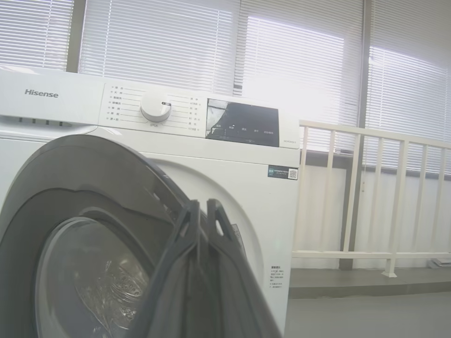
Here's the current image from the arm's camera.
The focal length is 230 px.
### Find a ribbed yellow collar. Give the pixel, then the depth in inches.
I can't tell, because I don't see any ribbed yellow collar.

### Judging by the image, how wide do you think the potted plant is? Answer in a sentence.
This image doesn't seem to have a potted plant in it.

### Where in the image can you see a control dial?
x=156, y=107

